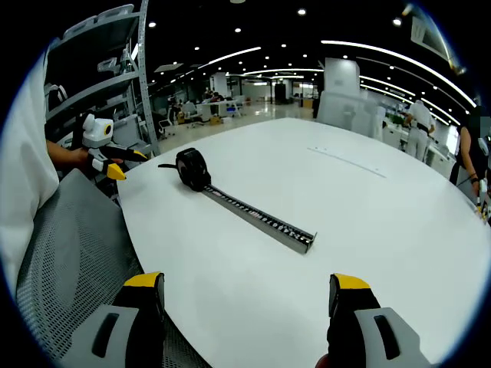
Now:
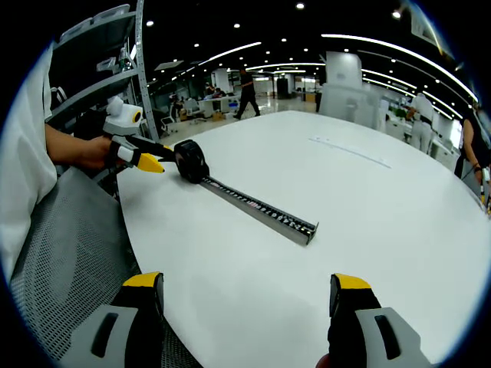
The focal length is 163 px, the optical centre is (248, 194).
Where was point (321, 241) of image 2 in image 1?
[319, 250]
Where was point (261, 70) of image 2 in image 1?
[259, 75]
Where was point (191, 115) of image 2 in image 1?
[189, 118]
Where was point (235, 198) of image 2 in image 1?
[237, 207]
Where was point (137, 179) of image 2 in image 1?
[138, 183]
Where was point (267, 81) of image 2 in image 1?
[265, 86]
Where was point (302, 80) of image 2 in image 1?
[300, 85]
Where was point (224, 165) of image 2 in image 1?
[225, 173]
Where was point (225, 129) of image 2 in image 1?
[224, 135]
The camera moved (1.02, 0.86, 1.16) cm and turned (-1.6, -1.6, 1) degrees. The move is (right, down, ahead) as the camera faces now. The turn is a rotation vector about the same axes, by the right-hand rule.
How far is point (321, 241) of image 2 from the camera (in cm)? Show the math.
In image 1: (319, 250)
Lens distortion: too large to triangulate
Depth ≈ 18.6 cm
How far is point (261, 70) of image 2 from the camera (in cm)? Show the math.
In image 1: (259, 75)
Lens distortion: too large to triangulate
Depth ≈ 492.5 cm
